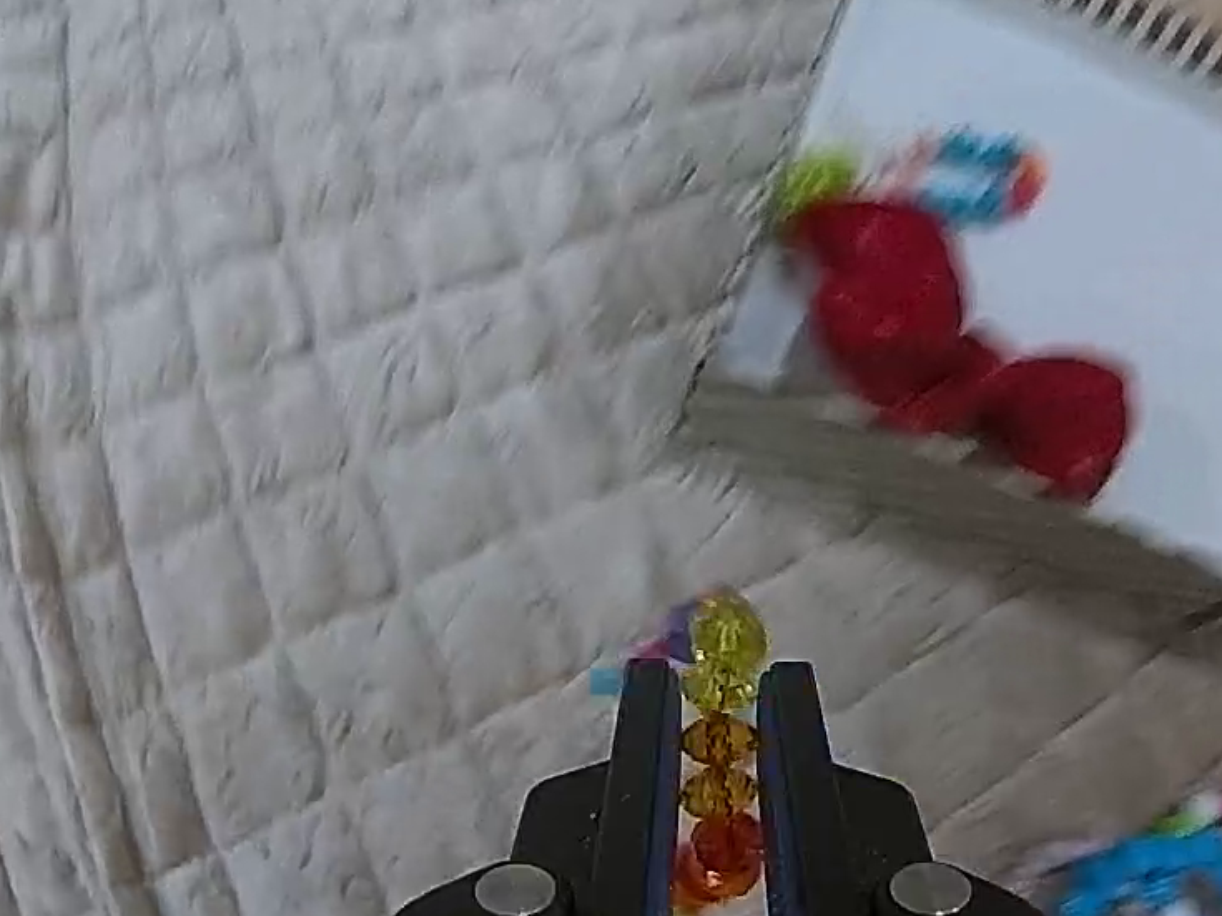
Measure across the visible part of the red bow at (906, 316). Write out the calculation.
Actual span ≈ 10.8 cm
Opposite edges: (792, 221), (1105, 482)
Span in pixels = √((1105 - 792)² + (482 - 221)²) = 408 px
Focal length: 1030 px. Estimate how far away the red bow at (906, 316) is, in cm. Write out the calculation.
Distance from the camera = focal length × actual span / span in pixels = 1030 × 10.8 / 408 = 27.3 cm
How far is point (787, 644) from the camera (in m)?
0.234
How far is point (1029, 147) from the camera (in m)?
0.328
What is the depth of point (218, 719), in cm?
19.9
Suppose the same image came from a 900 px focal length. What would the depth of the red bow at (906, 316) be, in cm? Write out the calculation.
Distance from the camera = focal length × actual span / span in pixels = 900 × 10.8 / 408 = 23.8 cm
